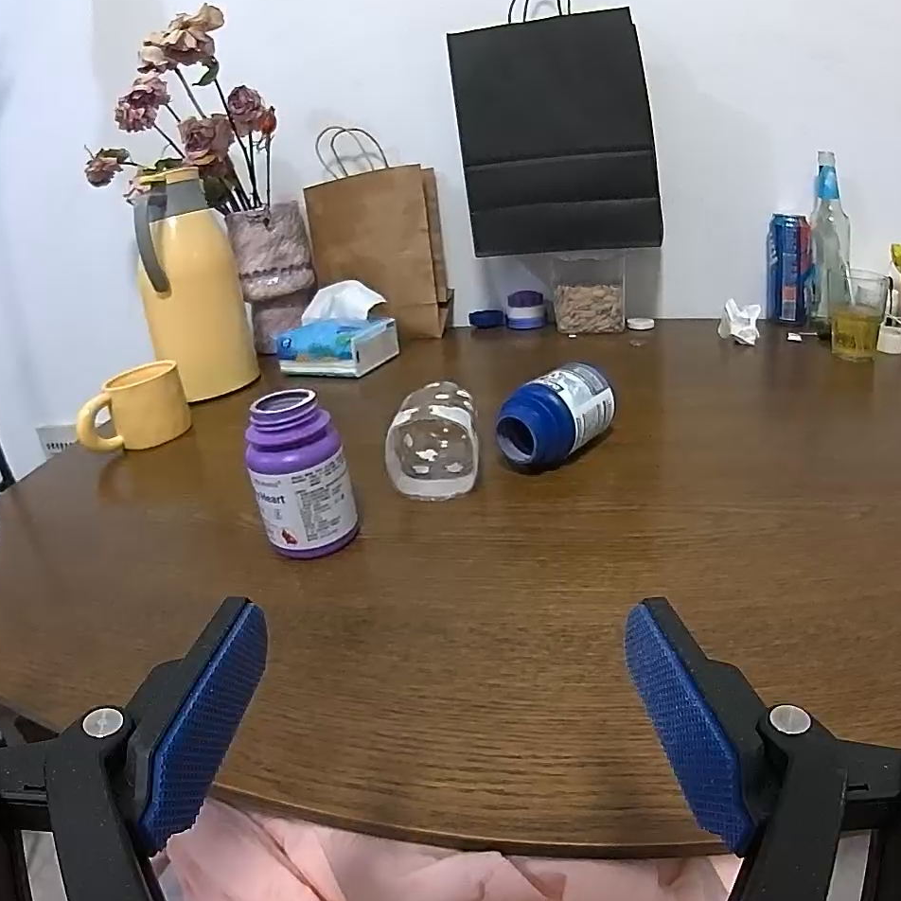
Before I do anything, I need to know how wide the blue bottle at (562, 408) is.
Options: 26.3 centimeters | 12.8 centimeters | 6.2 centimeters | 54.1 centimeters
6.2 centimeters
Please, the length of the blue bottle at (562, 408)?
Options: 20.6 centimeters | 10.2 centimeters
10.2 centimeters
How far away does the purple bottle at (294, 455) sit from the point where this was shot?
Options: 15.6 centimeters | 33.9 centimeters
33.9 centimeters
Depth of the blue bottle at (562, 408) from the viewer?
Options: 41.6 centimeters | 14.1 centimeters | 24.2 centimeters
41.6 centimeters
